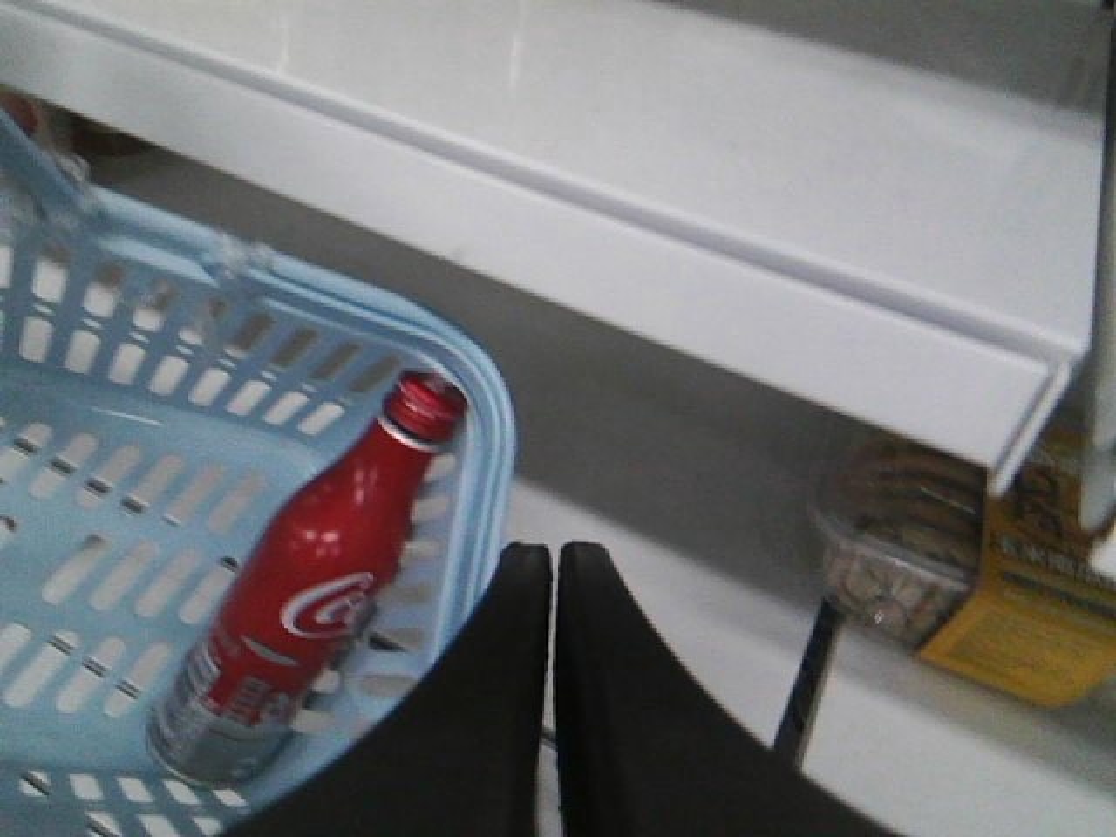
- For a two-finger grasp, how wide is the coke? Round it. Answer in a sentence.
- The estimated width of the coke is 2 inches.
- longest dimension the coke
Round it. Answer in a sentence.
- The estimate for the length of the coke is 8 inches.
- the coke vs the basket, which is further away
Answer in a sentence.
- Between the coke and the basket, the object deeper in the scene is the basket.
